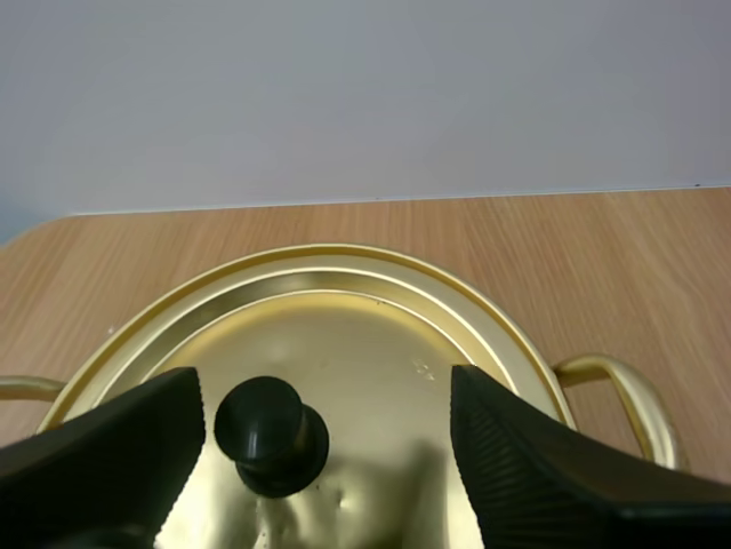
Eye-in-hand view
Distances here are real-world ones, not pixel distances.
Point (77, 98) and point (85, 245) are 104 mm apart.
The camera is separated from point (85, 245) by 307 mm.
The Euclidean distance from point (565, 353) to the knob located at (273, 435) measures 167 mm.
